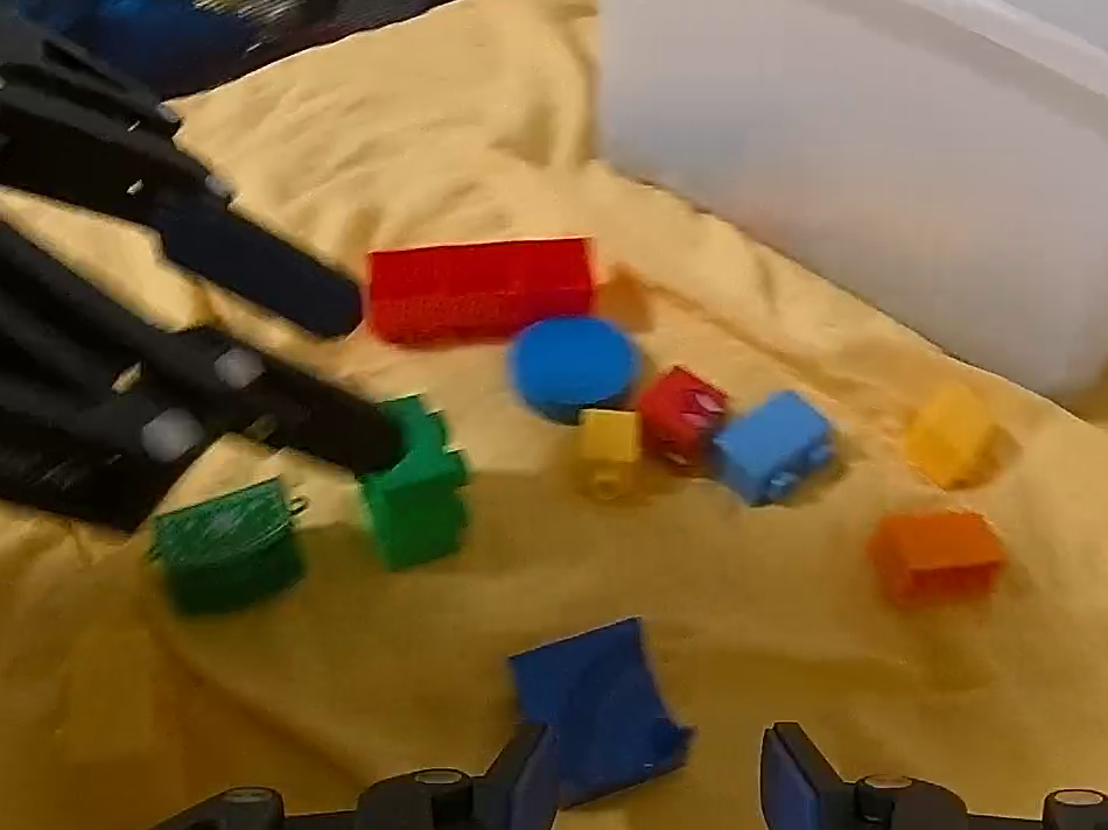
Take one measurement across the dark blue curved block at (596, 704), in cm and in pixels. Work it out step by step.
Actual span ≈ 3.6 cm
Edge pixels: (571, 636), (628, 788)
Apparent span = √((628 − 571)² + (788 − 636)²) = 162 px
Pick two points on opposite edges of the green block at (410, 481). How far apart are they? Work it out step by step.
Actual span ≈ 2.5 cm
Edge pixels: (360, 493), (467, 469)
Apparent span = √((467 − 360)² + (493 − 469)²) = 110 px
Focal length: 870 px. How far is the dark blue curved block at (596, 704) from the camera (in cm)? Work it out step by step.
Depth = focal length × actual span / apparent span = 870 × 3.6 / 162 = 19.3 cm
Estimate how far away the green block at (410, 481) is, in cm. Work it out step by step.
Depth = focal length × actual span / apparent span = 870 × 2.5 / 110 = 19.8 cm
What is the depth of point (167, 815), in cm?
15.7
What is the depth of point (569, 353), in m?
0.26
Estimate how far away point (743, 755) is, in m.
0.19
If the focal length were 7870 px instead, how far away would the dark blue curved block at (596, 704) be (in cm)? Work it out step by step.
Depth = focal length × actual span / apparent span = 7870 × 3.6 / 162 = 174.9 cm
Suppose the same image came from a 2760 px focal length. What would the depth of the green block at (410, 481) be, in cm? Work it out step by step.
Depth = focal length × actual span / apparent span = 2760 × 2.5 / 110 = 62.7 cm
